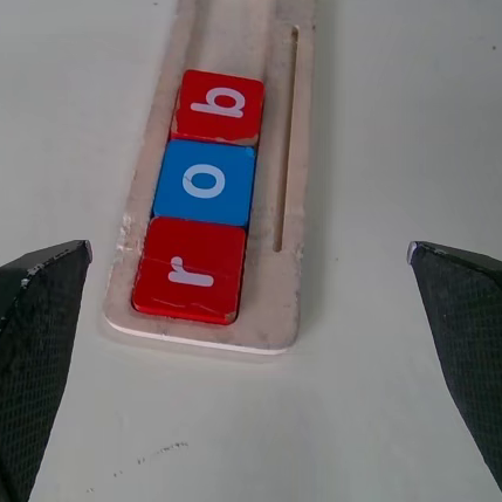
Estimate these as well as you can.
Is the blue block small enough across to fit a 7 cm opening?
A. Yes
B. No
A. Yes

I'm curious how wide the tile at (219, 110) is.
A. 6.6 cm
B. 3.0 cm
B. 3.0 cm

Estimate the camera's range to the tile at (219, 110).
A. 16.4 cm
B. 3.7 cm
C. 7.7 cm
D. 34.6 cm
A. 16.4 cm

Work out how far the wooden tray is from the camera's viewpoint.
A. 20.0 cm
B. 4.7 cm
C. 9.7 cm
A. 20.0 cm

Estimate depth: the blue block.
A. 67.2 cm
B. 31.8 cm
C. 15.1 cm
C. 15.1 cm

